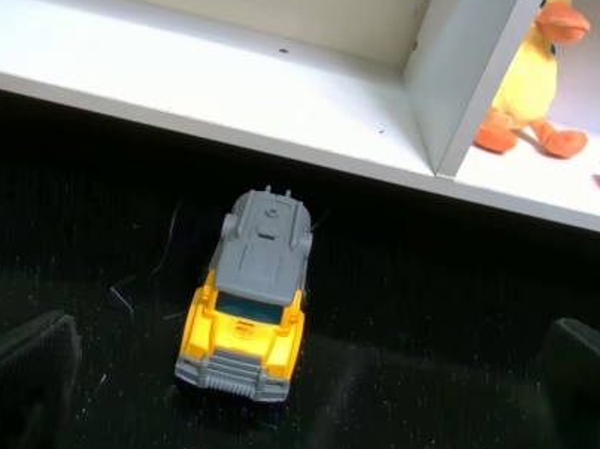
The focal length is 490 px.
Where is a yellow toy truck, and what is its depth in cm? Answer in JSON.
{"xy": [247, 316], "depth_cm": 22.6}
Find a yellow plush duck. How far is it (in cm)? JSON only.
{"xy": [561, 26], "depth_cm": 32.7}
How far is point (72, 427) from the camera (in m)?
0.218
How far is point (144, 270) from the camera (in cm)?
30.6
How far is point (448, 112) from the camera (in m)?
0.305
